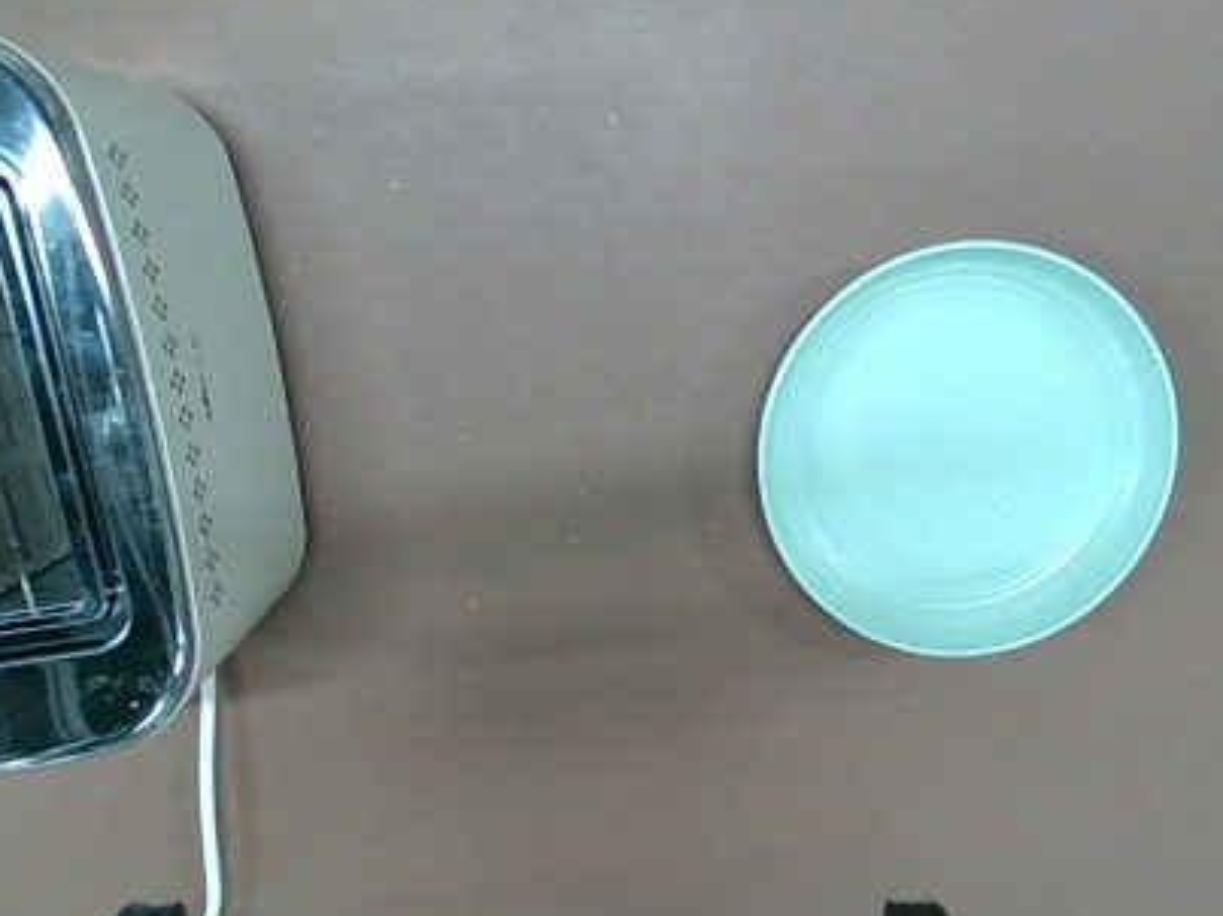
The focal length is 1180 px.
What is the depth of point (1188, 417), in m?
0.574
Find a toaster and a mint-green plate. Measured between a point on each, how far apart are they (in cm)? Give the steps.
Toaster: at (19, 219), depth ≈ 36.9 cm
Mint-green plate: at (972, 410), depth ≈ 56.7 cm
Difference in the image plane ≈ 36.4 cm
Depth difference = 56.7 − 36.9 = 19.8 cm
Straight-line distance = √(difference in the image plane² + depth difference²) = √(36.4² + 19.8²) = 41.4 cm
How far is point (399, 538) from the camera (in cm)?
58.1
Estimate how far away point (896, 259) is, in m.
0.537
